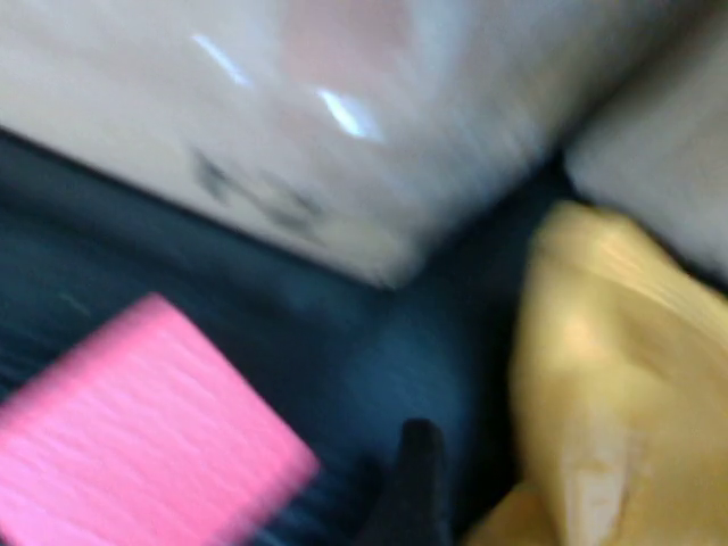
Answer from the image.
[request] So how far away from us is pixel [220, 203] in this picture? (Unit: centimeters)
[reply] 16.3 centimeters
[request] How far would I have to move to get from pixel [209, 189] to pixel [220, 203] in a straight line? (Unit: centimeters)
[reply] 0.4 centimeters
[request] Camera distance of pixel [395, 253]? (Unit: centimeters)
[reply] 16.7 centimeters
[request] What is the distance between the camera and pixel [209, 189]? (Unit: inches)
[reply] 6.4 inches
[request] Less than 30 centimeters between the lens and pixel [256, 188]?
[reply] Yep
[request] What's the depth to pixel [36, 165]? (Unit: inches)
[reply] 6.1 inches
